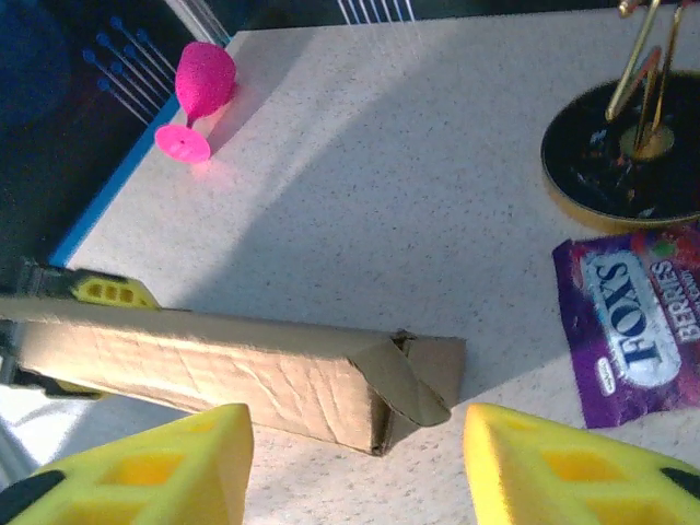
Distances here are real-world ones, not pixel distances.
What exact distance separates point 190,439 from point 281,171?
0.494 meters

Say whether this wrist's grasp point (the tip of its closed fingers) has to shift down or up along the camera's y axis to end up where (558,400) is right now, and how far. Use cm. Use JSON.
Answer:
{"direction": "down", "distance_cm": 5.9}

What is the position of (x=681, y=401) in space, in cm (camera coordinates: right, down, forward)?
(19.8, 8.1, 25.5)

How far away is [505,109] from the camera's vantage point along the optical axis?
0.436 meters

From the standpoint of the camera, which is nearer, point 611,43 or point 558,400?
point 558,400

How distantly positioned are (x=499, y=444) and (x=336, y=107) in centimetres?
53.8

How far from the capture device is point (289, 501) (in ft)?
1.131

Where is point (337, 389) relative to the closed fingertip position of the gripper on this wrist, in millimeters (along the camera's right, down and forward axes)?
(-7, 17, 87)

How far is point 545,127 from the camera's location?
406mm

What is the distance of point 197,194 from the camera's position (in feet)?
1.952

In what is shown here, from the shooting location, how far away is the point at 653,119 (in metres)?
0.335

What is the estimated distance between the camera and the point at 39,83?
635mm

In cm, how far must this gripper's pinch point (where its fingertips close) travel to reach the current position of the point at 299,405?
10.3

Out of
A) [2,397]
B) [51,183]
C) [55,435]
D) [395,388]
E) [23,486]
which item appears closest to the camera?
[23,486]

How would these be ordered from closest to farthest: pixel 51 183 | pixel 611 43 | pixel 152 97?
pixel 611 43 → pixel 51 183 → pixel 152 97

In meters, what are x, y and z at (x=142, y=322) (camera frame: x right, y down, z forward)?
(-0.112, 0.030, 0.228)

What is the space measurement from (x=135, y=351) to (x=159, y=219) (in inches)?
16.95

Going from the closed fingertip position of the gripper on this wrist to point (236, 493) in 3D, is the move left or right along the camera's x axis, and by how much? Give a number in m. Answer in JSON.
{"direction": "left", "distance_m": 0.024}

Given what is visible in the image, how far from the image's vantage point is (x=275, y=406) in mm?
195

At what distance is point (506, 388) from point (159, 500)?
0.300 meters

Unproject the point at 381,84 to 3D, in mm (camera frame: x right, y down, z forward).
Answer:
(37, -229, 537)

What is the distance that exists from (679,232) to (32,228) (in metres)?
0.835

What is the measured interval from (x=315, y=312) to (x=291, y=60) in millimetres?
433

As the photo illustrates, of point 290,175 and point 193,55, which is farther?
point 193,55

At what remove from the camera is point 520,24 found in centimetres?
48.4

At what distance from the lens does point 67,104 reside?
2.198ft

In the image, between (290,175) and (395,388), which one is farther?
(290,175)
